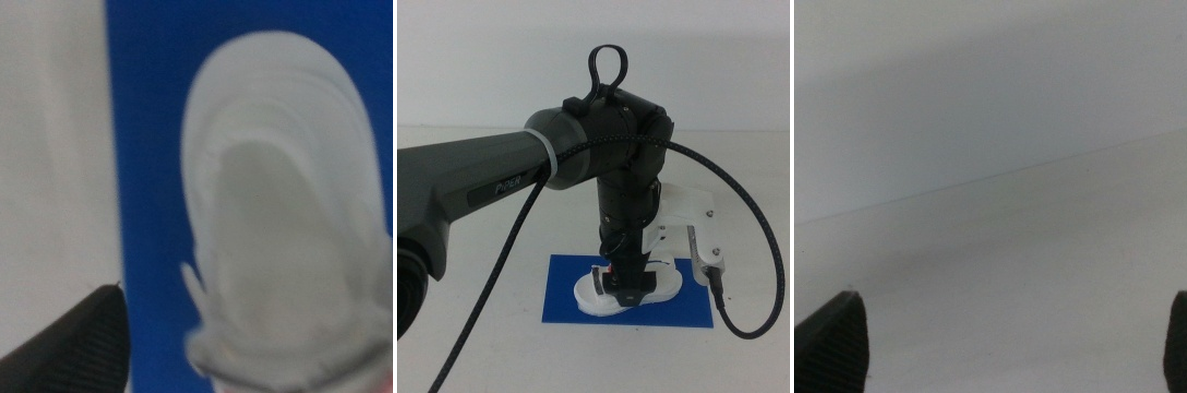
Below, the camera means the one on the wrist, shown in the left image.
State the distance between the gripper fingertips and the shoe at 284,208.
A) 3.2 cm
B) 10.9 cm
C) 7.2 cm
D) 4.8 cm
A) 3.2 cm
